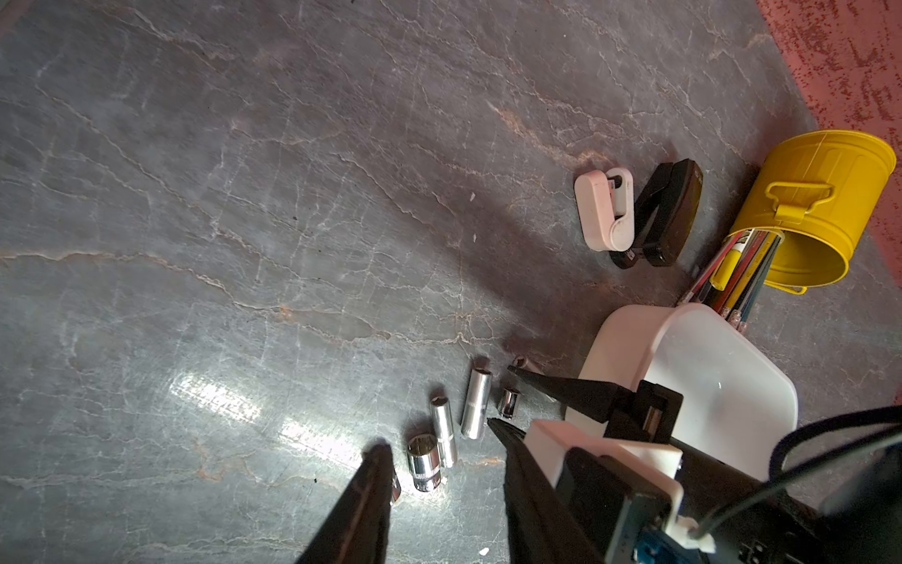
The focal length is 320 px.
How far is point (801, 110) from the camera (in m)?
0.396
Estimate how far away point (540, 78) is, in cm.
25.7
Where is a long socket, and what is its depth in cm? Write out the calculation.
Location: (480, 377)
Edge pixels: (470, 438), (483, 369)
Size in the image = sqrt((483 - 470)**2 + (438 - 369)**2) = 70 px
Actual size ~ 5.5 cm
Depth = focal length * actual size / size in the image = 320 * 5.5 / 70 = 25.1 cm
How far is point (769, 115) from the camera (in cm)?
37.2
